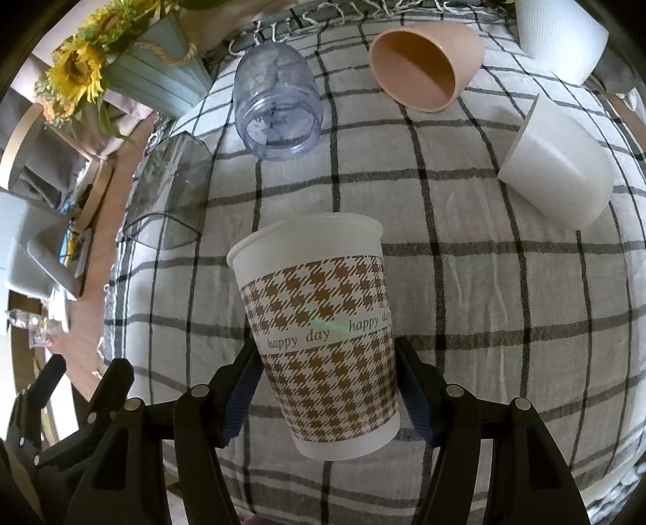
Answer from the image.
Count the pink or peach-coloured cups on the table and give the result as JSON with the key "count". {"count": 1}
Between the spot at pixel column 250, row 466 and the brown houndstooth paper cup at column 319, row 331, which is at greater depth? The spot at pixel column 250, row 466.
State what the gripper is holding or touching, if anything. a patterned paper cup
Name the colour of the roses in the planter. The flowers in the planter look like yellow sunflowers, not roses.
